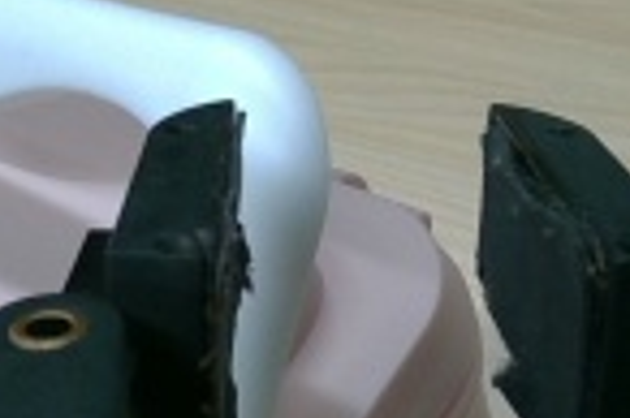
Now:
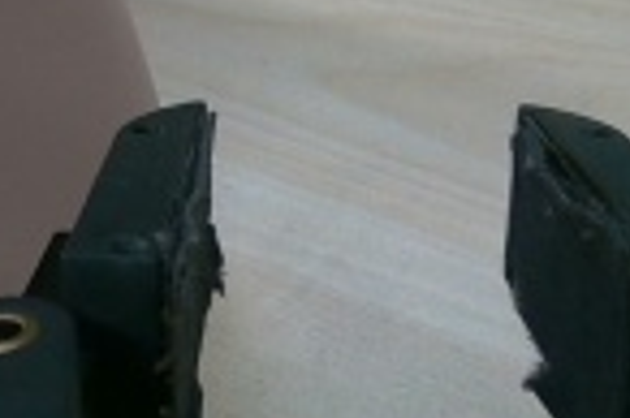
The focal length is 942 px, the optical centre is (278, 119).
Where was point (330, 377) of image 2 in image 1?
out of view
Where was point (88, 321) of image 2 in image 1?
on the gripper
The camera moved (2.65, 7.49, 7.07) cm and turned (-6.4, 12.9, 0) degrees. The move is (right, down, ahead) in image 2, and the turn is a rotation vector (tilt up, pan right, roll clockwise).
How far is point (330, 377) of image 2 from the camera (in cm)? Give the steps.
In image 1: out of view, so can't triangulate
Estimated depth ~ 18.4 cm
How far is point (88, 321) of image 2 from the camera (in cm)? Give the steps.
In image 1: it moves with the camera, so can't triangulate
Estimated depth ~ 7.4 cm
